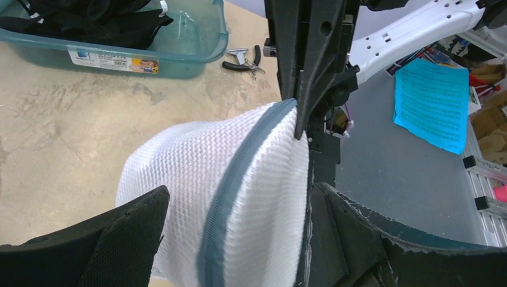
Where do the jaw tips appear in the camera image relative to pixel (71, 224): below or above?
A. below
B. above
B

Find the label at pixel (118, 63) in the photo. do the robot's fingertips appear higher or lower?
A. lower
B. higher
A

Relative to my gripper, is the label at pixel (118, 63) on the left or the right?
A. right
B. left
B

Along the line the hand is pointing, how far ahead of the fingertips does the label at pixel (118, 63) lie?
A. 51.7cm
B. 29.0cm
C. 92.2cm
B

